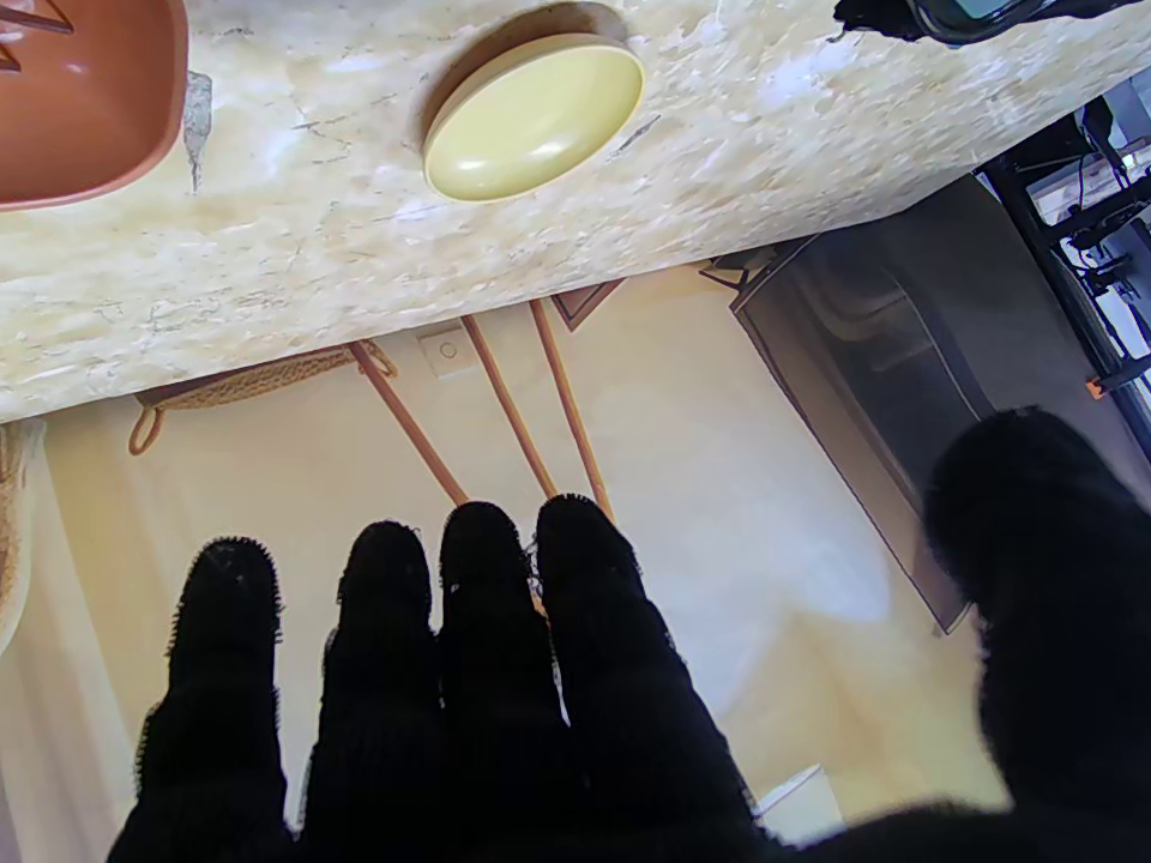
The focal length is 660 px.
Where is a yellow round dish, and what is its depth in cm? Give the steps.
Position in the image: (542, 106)
Opposite edges: (425, 167), (638, 61)
Span in the image = √((638 − 425)² + (167 − 61)²) = 238 px
True span ≈ 9.7 cm
Distance from the camera = focal length × true span ÷ span in the image = 660 × 9.7 ÷ 238 = 26.9 cm
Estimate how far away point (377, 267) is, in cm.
39.1
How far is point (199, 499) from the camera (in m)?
0.427
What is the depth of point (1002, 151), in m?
0.780
